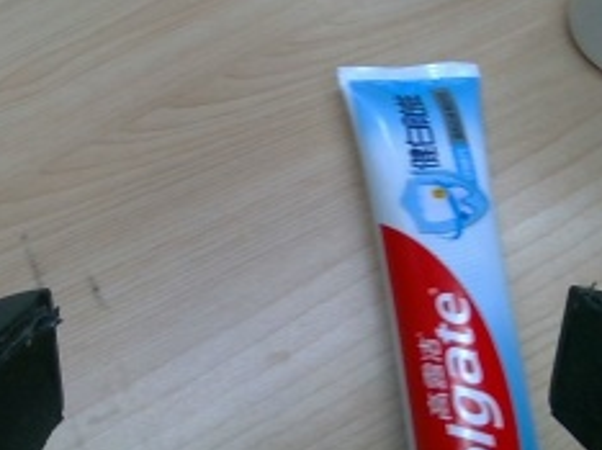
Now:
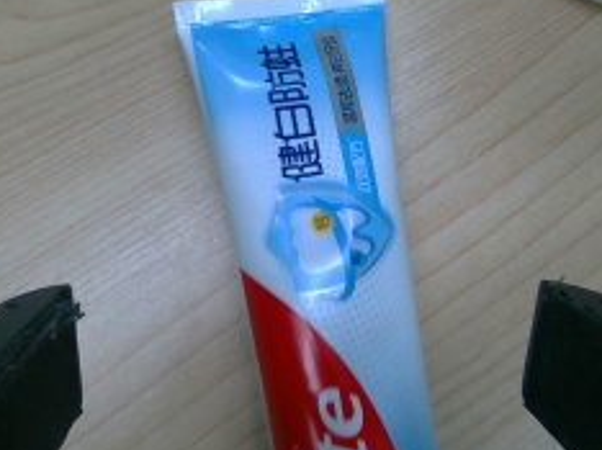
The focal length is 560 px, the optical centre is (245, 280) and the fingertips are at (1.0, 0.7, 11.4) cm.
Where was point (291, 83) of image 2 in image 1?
[418, 114]
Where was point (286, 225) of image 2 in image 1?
[414, 193]
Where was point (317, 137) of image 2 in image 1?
[436, 145]
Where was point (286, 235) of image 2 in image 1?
[414, 199]
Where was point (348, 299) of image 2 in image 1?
[457, 239]
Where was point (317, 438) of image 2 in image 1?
[435, 325]
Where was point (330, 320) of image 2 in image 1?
[445, 250]
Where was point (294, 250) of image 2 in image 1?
[419, 208]
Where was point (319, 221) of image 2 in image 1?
[437, 193]
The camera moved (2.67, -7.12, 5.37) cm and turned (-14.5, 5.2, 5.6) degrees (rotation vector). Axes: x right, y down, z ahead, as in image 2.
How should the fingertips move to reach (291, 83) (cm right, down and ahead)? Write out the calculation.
Same point in image 1: (418, 114)
Lens distortion: small
Corrected for the turn = (418, 114) rotated by (14.5, -5.2, -5.6) degrees = (355, -66)
Parallax in y = -66 - 83 = -149 px
Pixels from centre = -66 - 280 = -346 px
Depth = (focal length · move down - pixels from centre · move ahead) / parallax = (560 · (-7.12) - (-346) · 5.37) / (-149) = (-3987.2 - (-1858.02)) / (-149) = -2129.18 / (-149) = 14.3 cm
Right of the camera = (x - centre x) · depth / focal length = (291 - 245) · 14.3 / 560 = 1.2 cm
Down from the camera = (y - centre y) · depth / focal length = (83 - 280) · 14.3 / 560 = -5.0 cm
From the fingertips = (right, down, depth) - fingertips = (1.2, -5.0, 14.3) - (1.0, 0.7, 11.4) = (0.2, -5.7, 2.9) cm
Between the fingers? no
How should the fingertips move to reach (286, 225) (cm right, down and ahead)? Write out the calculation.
Same point in image 1: (414, 193)
Lens distortion: small
Corrected for the turn = (414, 193) rotated by (14.5, -5.2, -5.6) degrees = (354, 27)
Parallax in y = 27 - 225 = -198 px
Pixels from centre = 27 - 280 = -253 px
Depth = (focal length · move down - pixels from centre · move ahead) / parallax = (560 · (-7.12) - (-253) · 5.37) / (-198) = (-3987.2 - (-1358.61)) / (-198) = -2628.59 / (-198) = 13.3 cm
Right of the camera = (x - centre x) · depth / focal length = (286 - 245) · 13.3 / 560 = 1.0 cm
Down from the camera = (y - centre y) · depth / focal length = (225 - 280) · 13.3 / 560 = -1.3 cm
From the fingertips = (right, down, depth) - fingertips = (1.0, -1.3, 13.3) - (1.0, 0.7, 11.4) = (0.0, -2.0, 1.9) cm
Between the fingers? no
